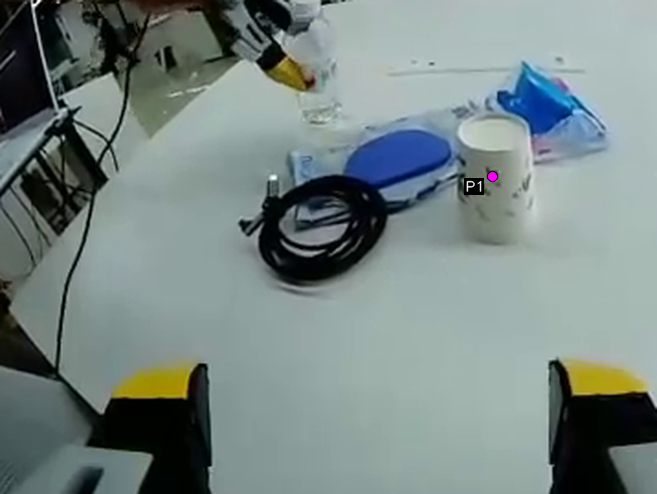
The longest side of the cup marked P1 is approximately 0.098 m.
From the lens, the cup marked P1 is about 0.259 m away.
